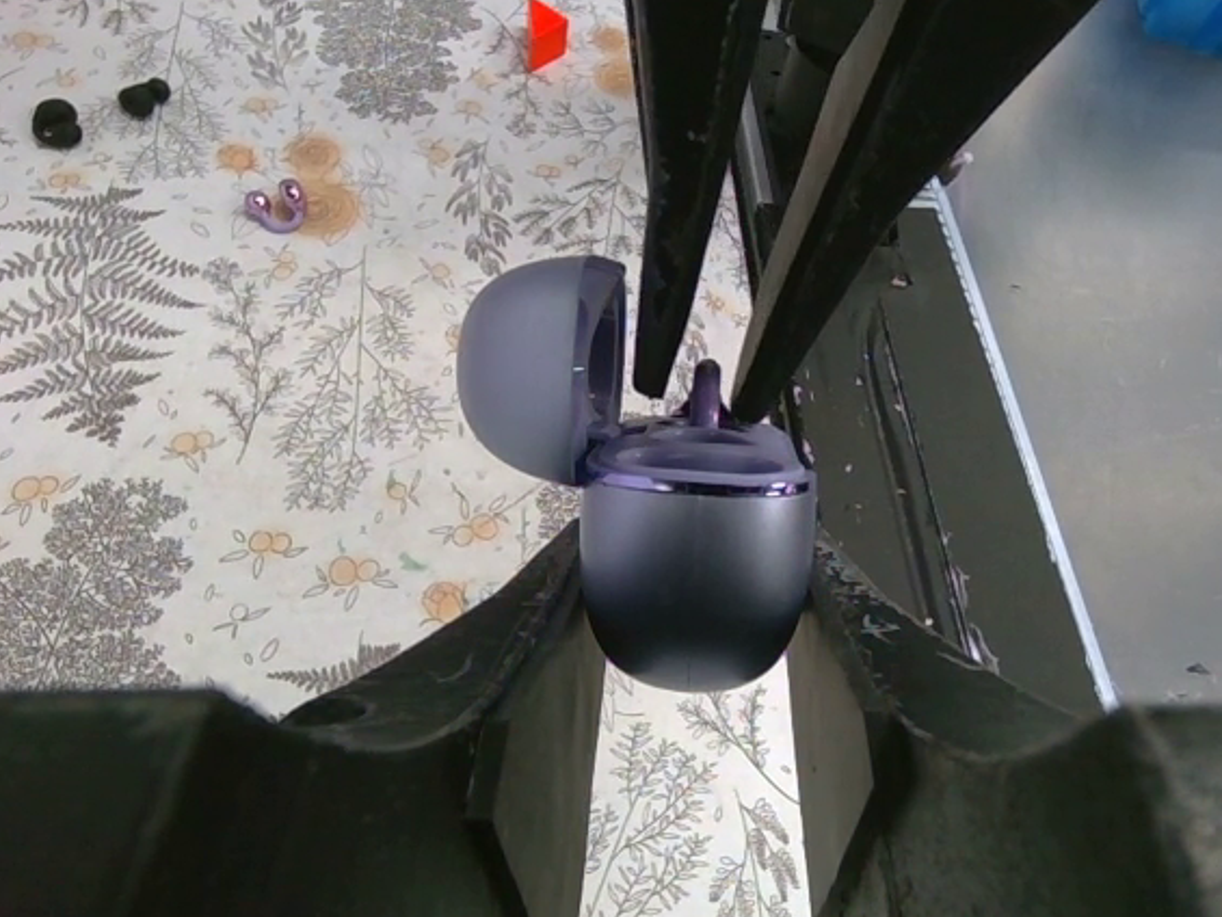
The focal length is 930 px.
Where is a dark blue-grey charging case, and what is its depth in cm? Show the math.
Position in the image: (695, 502)
Edges: (531, 265), (769, 664)
Span in pixels = √((769 − 531)² + (664 − 265)²) = 465 px
Actual span ≈ 5.3 cm
Depth = focal length × actual span ÷ span in pixels = 930 × 5.3 ÷ 465 = 10.6 cm
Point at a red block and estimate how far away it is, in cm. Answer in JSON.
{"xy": [548, 27], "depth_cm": 58.1}
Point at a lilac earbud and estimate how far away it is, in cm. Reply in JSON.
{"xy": [262, 210], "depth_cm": 47.4}
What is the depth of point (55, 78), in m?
0.50
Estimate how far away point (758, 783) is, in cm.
37.3
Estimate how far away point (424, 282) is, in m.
0.48
